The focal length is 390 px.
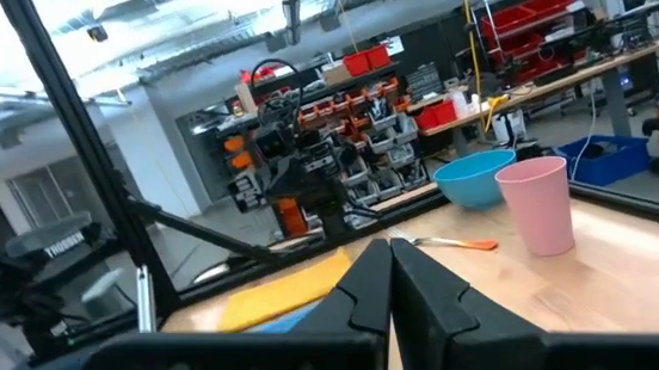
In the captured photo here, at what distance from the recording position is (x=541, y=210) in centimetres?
43.9

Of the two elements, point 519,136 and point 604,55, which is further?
point 519,136

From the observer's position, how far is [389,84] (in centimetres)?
228.8

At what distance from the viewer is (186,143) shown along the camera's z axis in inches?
205.15

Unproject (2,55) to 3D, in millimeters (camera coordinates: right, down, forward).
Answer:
(-3209, -1276, 3938)

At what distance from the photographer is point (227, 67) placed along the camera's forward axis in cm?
516.0

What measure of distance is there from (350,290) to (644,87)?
4.536 meters

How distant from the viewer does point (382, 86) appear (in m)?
2.283

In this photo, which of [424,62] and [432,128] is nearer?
[432,128]

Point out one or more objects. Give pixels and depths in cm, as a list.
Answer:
- napkin (288, 287): 64.6 cm

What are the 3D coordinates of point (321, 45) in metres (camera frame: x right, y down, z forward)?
(-0.096, -1.826, 5.076)

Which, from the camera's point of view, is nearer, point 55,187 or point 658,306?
point 658,306

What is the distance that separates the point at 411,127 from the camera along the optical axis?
2.285m

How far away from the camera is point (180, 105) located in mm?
5172

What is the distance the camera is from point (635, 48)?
2434 mm

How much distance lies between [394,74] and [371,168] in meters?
0.590

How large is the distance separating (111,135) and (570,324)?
569.1cm

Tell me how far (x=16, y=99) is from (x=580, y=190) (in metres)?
5.617
